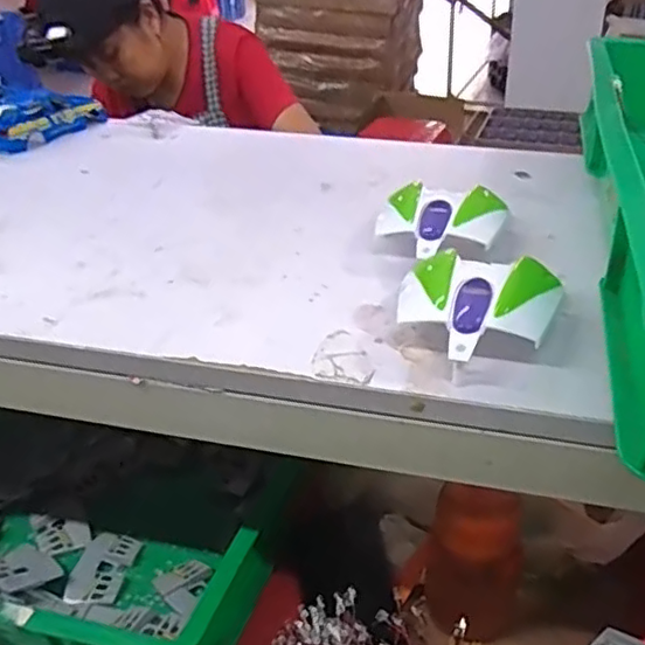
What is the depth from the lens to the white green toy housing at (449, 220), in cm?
48.5
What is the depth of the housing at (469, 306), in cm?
39.8
